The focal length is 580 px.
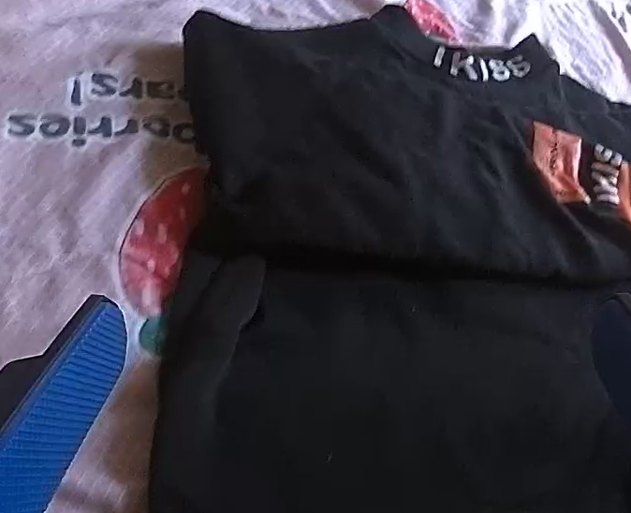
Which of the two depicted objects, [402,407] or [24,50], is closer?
[402,407]

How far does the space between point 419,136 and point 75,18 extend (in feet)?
0.760

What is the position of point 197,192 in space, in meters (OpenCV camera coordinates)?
(-0.062, -0.032, 0.296)

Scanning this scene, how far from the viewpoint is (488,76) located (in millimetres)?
407

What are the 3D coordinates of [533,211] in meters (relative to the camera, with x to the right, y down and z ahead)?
(0.131, -0.025, 0.330)

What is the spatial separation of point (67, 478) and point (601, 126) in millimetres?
431

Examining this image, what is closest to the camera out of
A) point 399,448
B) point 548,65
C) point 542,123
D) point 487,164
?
point 399,448

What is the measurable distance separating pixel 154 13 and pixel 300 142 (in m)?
0.151

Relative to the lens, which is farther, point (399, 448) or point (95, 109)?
point (95, 109)

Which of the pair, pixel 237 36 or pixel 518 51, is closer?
pixel 237 36

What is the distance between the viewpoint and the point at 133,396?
0.229m

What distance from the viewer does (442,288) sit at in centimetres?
29.7

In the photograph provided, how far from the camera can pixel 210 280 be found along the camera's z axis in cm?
26.5

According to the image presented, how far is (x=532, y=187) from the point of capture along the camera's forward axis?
33.7 cm

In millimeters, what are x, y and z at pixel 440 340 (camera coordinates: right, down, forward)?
(60, 42, 277)

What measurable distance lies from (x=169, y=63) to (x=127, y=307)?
0.165m

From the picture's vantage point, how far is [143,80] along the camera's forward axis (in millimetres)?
321

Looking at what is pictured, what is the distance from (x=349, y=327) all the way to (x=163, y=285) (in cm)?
8.8

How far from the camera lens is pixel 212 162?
0.928ft

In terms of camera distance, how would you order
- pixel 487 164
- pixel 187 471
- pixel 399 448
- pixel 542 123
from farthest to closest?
pixel 542 123
pixel 487 164
pixel 399 448
pixel 187 471

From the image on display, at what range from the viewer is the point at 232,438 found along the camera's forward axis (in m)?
0.220

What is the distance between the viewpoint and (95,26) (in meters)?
0.328

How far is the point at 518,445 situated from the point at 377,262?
0.115 metres
